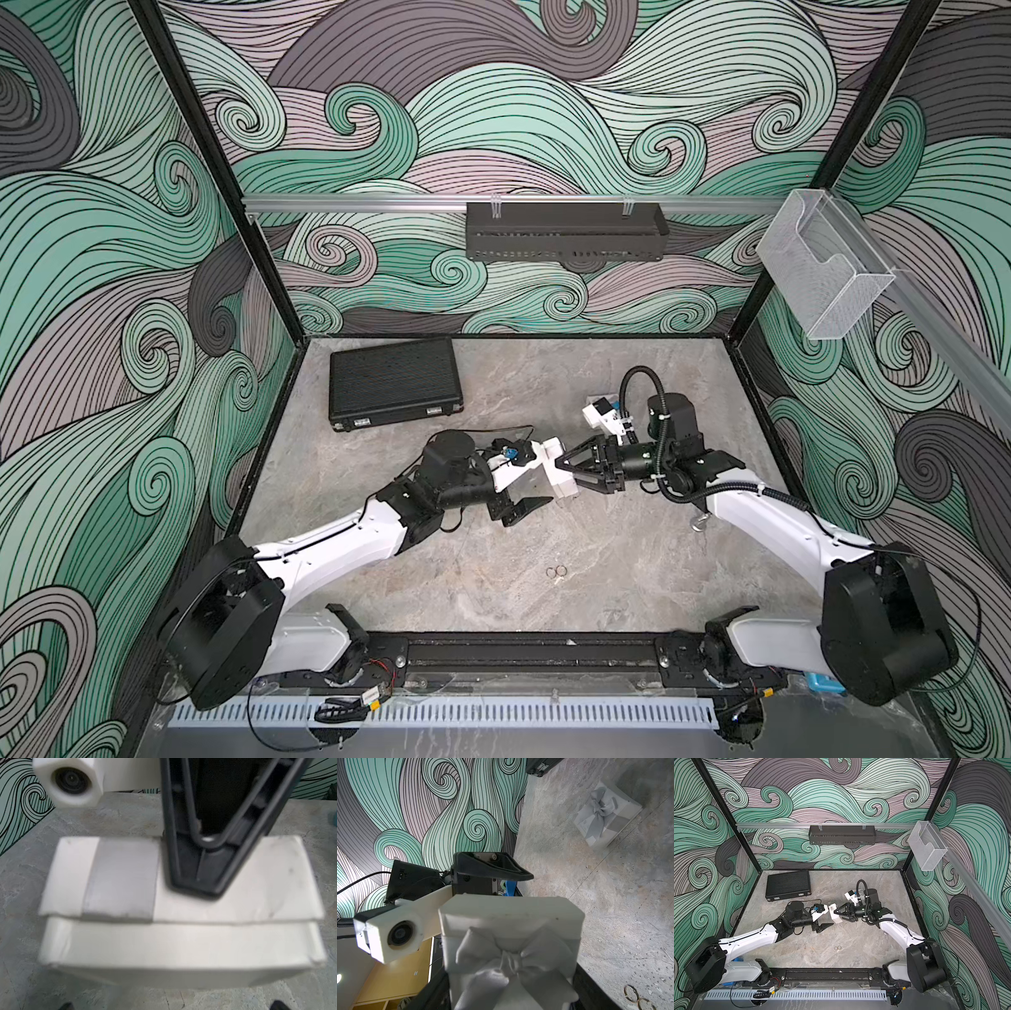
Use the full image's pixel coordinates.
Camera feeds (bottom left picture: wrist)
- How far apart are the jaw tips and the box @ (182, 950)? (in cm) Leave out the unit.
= 5
